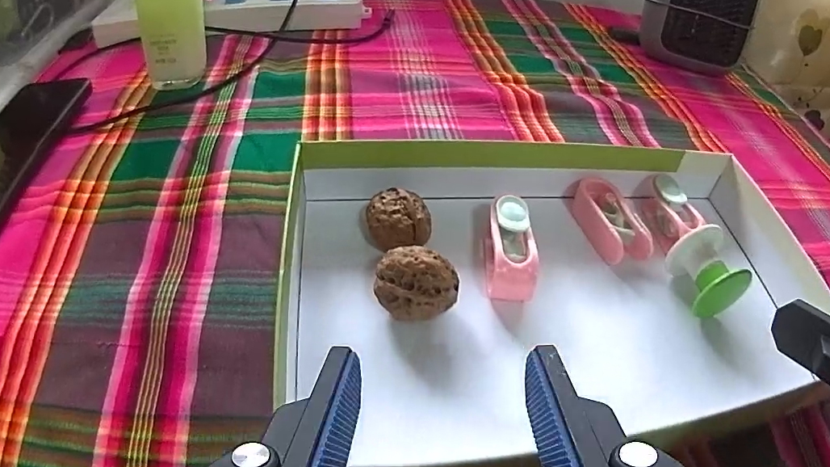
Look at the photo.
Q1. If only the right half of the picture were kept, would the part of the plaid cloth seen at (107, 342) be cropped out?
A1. Yes

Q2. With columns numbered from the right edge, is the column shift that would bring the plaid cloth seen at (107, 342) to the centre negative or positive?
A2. Negative

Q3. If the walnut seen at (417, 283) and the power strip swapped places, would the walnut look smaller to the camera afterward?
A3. Yes

